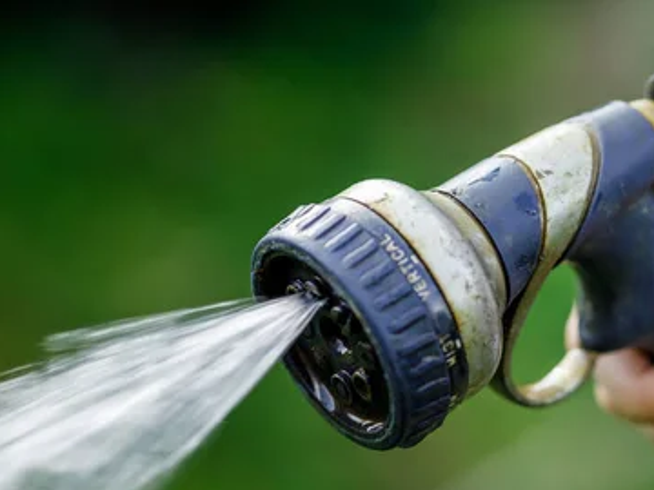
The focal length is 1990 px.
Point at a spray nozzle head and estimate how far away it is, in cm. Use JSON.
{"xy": [364, 323], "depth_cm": 38.9}
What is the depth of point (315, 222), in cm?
39.6
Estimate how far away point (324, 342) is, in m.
0.407
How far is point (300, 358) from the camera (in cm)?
41.7
